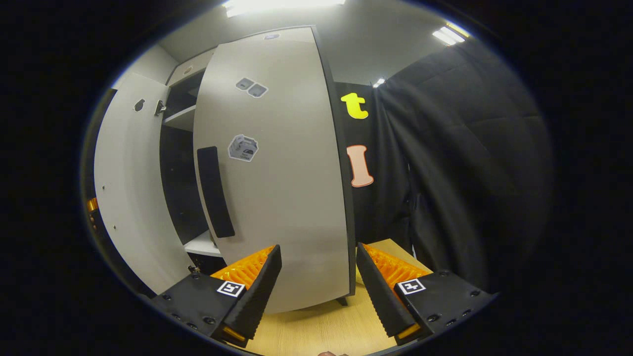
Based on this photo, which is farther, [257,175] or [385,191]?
[385,191]

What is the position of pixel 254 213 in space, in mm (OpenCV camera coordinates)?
(-93, 55, 221)

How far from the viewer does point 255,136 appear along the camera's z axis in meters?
0.214

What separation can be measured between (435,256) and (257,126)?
1.014 m

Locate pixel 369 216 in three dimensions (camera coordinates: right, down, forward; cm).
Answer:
(34.1, 25.3, 94.7)

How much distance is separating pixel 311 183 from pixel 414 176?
0.849 metres

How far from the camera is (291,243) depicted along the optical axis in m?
0.242

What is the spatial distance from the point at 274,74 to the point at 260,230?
0.305m

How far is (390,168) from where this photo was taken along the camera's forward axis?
37.30 inches

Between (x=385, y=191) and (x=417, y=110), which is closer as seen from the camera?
(x=417, y=110)

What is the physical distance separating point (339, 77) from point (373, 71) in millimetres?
310

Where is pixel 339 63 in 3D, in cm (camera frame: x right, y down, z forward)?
(21.6, -123.5, 103.9)

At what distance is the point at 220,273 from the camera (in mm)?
76

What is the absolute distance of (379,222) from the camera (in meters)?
0.959

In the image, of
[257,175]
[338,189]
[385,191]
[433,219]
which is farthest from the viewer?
[385,191]

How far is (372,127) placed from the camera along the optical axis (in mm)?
992

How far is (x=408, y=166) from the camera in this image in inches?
34.11

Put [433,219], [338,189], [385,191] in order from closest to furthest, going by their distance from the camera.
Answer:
[338,189] → [433,219] → [385,191]

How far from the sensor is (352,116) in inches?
38.10

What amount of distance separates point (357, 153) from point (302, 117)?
0.754m

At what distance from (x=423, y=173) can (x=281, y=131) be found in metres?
0.838

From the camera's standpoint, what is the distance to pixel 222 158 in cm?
19.9

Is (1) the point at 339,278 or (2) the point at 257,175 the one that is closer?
(2) the point at 257,175
